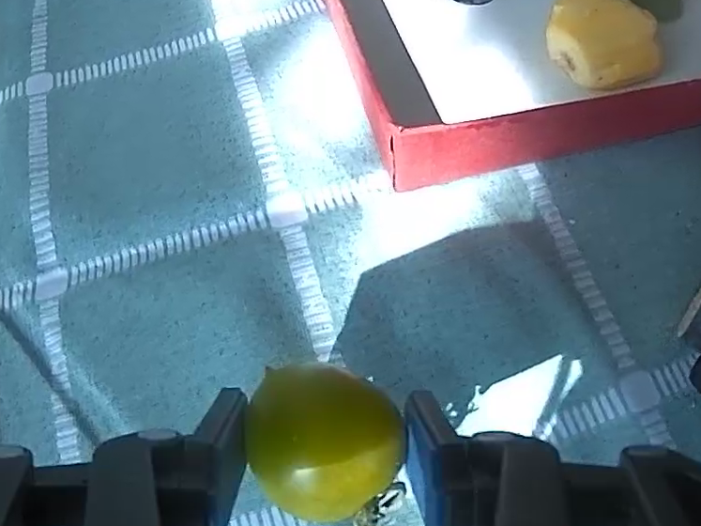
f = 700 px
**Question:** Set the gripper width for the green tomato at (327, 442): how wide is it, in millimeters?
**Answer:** 33 mm

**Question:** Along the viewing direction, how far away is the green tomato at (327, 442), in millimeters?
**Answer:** 134 mm

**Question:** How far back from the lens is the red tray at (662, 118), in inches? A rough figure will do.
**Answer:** 9 in

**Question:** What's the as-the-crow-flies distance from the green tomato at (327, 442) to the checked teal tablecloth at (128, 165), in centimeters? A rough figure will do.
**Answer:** 17 cm

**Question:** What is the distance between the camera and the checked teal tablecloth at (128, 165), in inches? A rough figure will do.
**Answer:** 10 in

